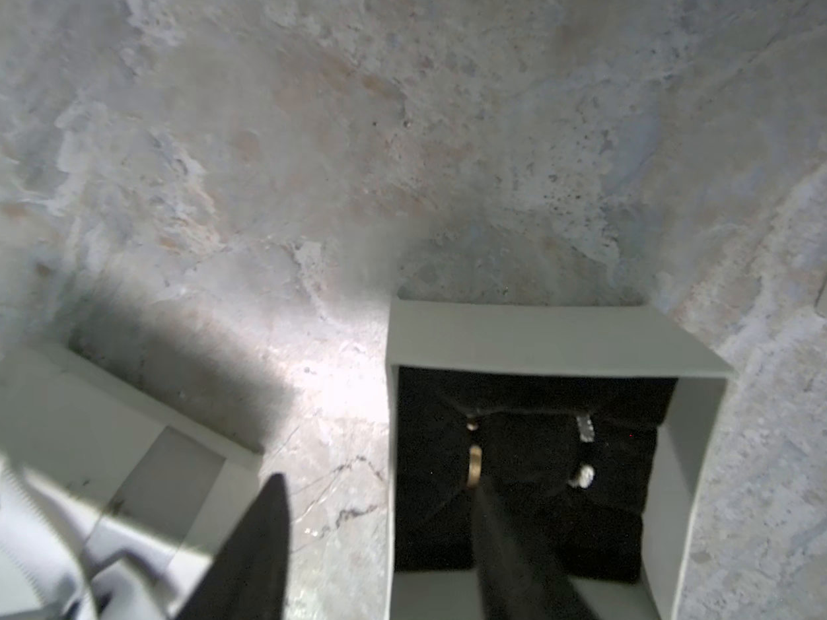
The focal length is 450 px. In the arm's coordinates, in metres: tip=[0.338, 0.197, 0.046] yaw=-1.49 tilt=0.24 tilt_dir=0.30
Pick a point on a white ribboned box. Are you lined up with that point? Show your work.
White ribboned box: at (151, 488)
Going straight down, the gripper lands at: (383, 440)
Offset right in the picture: about -0.057 m
Offset up in the picture: about -0.008 m
Picture right, in the arm's axes = (cos(yaw), sin(yaw)) = (cos(-1.49), sin(-1.49)) = (0.081, -0.997)
Picture up, in the arm's axes = (-sin(yaw), cos(yaw)) = (0.997, 0.081)
Move = offset right * picture right + offset up * picture up = -0.057 * (0.081, -0.997) + (-0.008) * (0.997, 0.081) = (-0.013, 0.056) m
Goal = tip + move = (0.338, 0.197) + (-0.013, 0.056) = (0.325, 0.253) m
Distance to move = sqrt((-0.013)^2 + 0.056^2) = 0.057 m
Lined up (within 0.02 m)? 0.057 >= 0.02, so no
